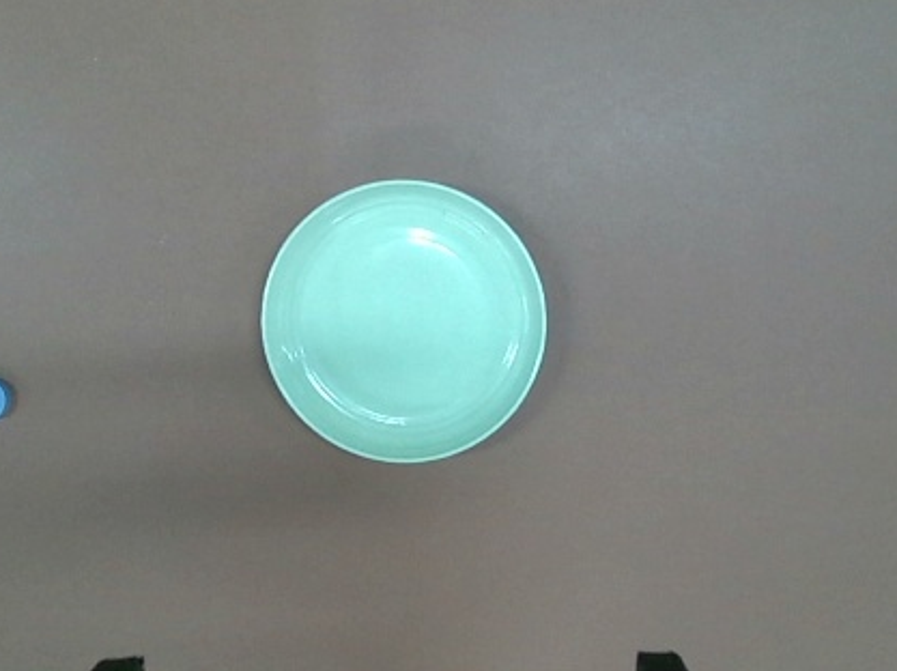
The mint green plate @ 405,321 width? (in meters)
0.197 meters.

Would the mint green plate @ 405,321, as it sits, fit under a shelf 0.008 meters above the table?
No.

